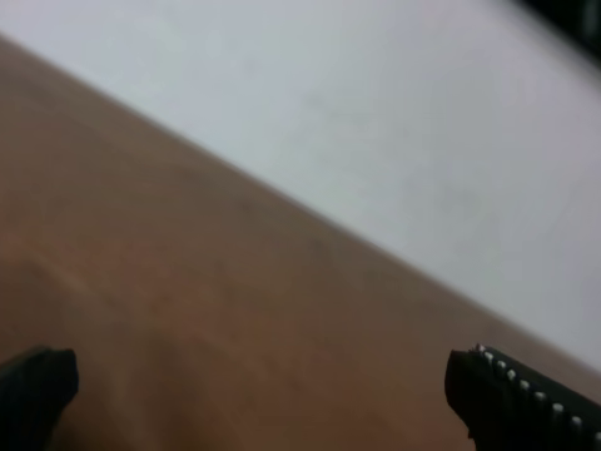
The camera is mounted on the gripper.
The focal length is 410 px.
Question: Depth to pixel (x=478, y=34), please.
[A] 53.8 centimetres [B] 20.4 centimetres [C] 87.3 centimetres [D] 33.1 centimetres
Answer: A

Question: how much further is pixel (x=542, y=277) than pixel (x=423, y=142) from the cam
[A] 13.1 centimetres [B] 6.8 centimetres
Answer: A

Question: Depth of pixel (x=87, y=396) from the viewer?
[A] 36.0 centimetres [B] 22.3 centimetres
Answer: B

